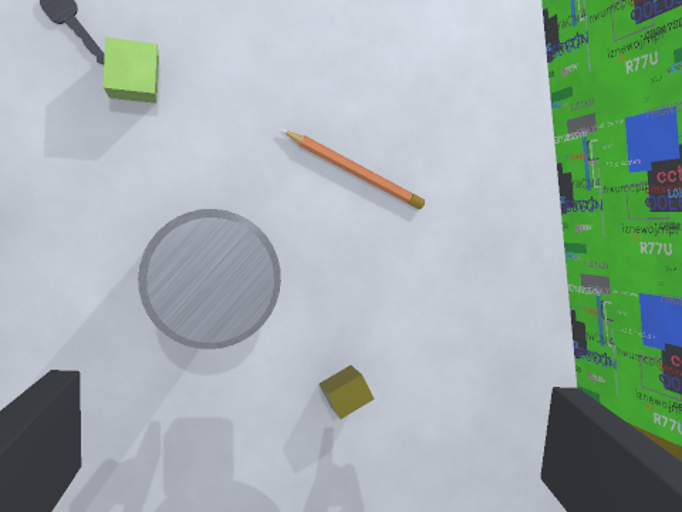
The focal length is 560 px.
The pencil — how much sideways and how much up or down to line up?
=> 0.043 m to the right, 0.048 m up.
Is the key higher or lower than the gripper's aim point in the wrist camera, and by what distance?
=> 0.142 m up.
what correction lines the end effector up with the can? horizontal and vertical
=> 0.041 m to the left, 0.001 m up.
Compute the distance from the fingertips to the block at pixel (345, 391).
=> 0.267 m.
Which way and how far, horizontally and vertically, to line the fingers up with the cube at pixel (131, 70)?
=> 0.097 m to the left, 0.107 m up.
